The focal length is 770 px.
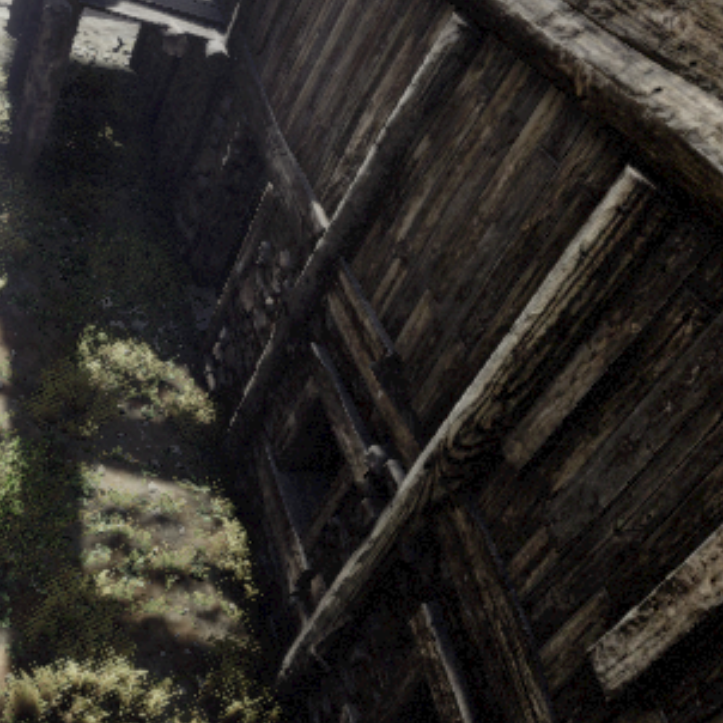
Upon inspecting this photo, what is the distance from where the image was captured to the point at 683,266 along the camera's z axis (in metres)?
3.65

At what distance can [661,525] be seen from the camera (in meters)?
3.55

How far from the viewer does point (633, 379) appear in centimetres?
381

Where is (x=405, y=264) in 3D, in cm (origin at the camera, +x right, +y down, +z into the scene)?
(32, -72, 566)

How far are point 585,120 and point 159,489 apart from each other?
5006mm

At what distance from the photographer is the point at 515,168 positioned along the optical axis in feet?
15.7

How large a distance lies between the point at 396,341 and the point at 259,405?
207 cm

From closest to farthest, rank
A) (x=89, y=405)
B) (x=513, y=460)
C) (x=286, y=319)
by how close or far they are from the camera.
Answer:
(x=513, y=460) < (x=286, y=319) < (x=89, y=405)

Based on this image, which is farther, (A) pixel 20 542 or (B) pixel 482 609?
(A) pixel 20 542

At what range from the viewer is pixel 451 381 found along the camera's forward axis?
5058 mm

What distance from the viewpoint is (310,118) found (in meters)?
7.52

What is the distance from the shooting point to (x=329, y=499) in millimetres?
5956

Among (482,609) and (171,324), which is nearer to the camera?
(482,609)

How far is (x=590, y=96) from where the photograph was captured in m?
4.25

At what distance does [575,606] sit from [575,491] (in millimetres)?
566

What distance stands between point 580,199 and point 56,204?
7.73 metres

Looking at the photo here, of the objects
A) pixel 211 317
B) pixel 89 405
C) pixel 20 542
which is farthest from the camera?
pixel 211 317

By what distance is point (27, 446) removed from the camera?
6.41 meters

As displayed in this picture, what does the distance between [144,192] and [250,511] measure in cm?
580

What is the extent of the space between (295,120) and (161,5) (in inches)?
136

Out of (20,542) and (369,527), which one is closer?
(369,527)

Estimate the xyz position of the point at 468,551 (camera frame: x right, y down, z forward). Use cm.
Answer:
(63, 112, 457)

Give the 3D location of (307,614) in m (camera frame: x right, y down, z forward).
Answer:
(-0.42, 1.96, 5.99)
